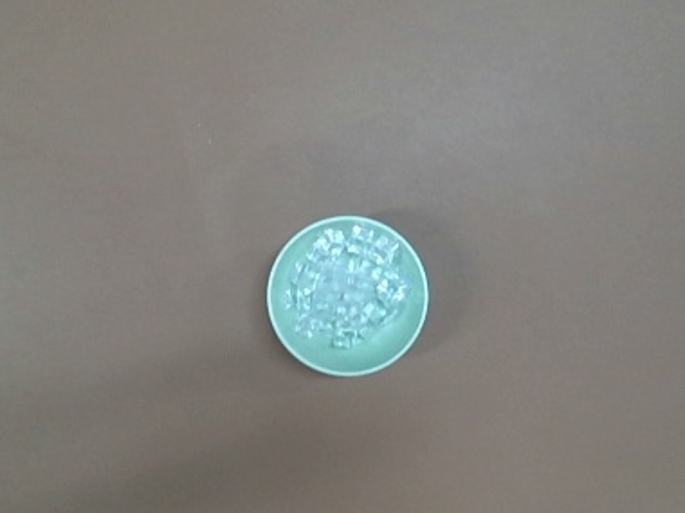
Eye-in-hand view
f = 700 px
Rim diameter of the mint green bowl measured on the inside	12.4 cm
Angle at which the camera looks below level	86 deg
